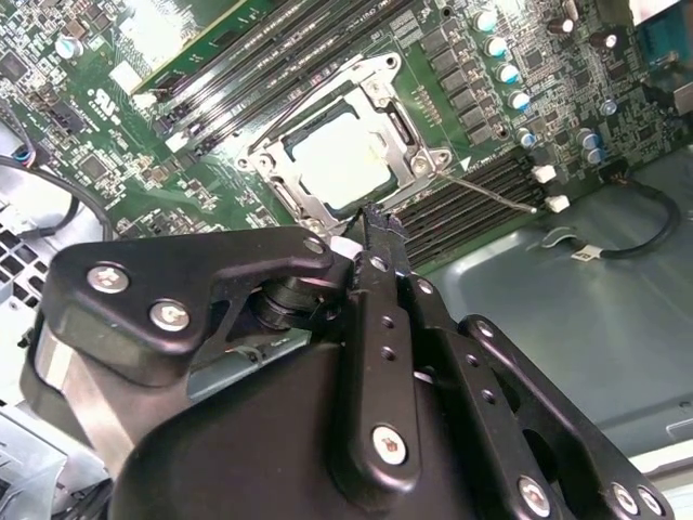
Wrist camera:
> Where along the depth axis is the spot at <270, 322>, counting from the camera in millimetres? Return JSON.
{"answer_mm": 107}
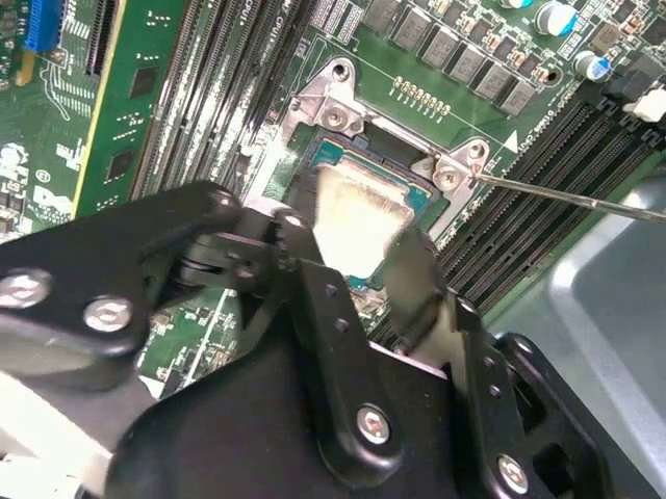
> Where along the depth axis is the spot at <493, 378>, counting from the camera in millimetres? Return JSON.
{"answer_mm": 89}
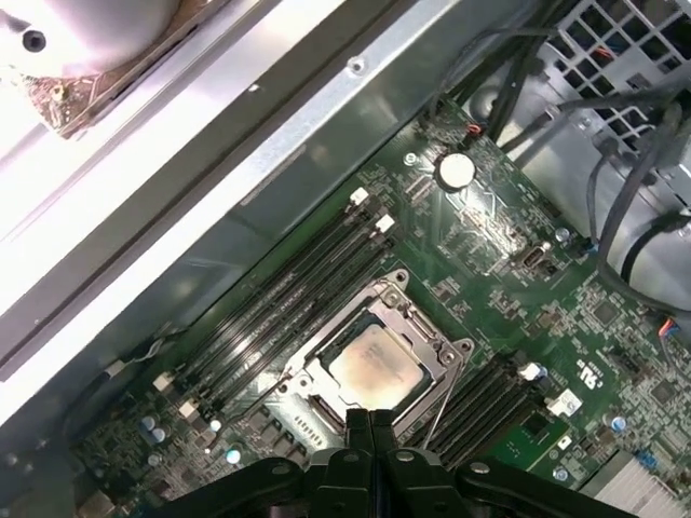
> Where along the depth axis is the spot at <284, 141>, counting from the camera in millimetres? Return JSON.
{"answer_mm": 103}
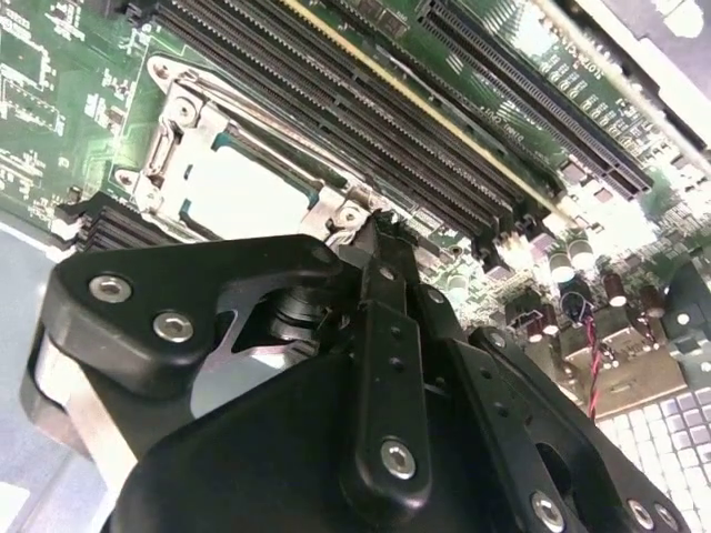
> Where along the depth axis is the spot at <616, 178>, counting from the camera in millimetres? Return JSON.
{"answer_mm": 135}
